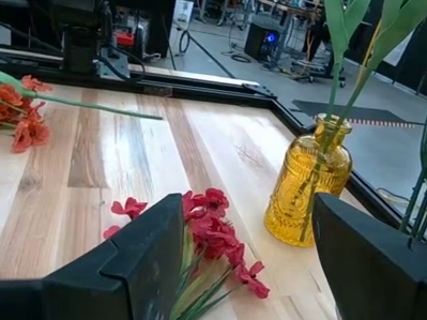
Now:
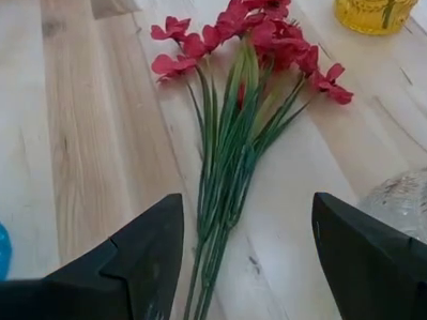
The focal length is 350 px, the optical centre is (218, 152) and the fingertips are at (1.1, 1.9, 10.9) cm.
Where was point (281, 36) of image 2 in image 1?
[216, 231]
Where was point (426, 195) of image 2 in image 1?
out of view
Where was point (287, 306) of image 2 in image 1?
out of view
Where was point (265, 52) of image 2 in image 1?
[201, 241]
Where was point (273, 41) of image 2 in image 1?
[207, 232]
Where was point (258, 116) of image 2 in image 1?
[185, 293]
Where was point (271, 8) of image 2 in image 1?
[212, 207]
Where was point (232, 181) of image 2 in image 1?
out of view
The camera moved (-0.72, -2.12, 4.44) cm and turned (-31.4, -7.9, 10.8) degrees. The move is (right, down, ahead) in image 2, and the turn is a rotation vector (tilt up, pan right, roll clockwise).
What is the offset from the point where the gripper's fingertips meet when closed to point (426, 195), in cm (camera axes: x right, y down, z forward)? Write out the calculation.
Match in image 1: out of view, so can't triangulate
Depth: about 11.4 cm
Right of the camera = (x - centre x) * depth / focal length = (426 - 218) * 11.4 / 350 = 6.8 cm
Down from the camera = (y - centre y) * depth / focal length = (195 - 152) * 11.4 / 350 = 1.4 cm
Offset = (right, down, depth) - fingertips = (6.8, 1.4, 11.4) - (1.1, 1.9, 10.9) = (5.7, -0.5, 0.5) cm
Would closing now pinch that exact spot? no
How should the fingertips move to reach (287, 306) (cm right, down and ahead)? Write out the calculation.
Match in image 1: out of view, so can't triangulate
Depth: about 18.0 cm
Right of the camera = (x - centre x) * depth / focal length = (287 - 218) * 18.0 / 350 = 3.5 cm
Down from the camera = (y - centre y) * depth / focal length = (306 - 152) * 18.0 / 350 = 7.9 cm
Offset = (right, down, depth) - fingertips = (3.5, 7.9, 18.0) - (1.1, 1.9, 10.9) = (2.4, 6.0, 7.1) cm
Would closing now pinch that exact spot? no
